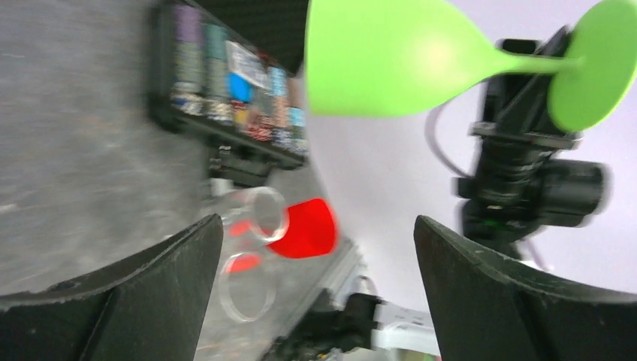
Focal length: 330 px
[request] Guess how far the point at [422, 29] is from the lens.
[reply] 17.4 cm
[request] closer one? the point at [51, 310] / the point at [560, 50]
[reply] the point at [51, 310]
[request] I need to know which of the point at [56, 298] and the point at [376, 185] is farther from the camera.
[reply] the point at [376, 185]
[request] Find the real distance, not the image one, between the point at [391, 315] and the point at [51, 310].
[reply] 54.8 cm
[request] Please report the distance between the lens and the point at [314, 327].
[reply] 59.2 cm
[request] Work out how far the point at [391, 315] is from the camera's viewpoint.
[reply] 53.8 cm
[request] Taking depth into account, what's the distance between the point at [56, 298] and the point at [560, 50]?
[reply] 27.5 cm
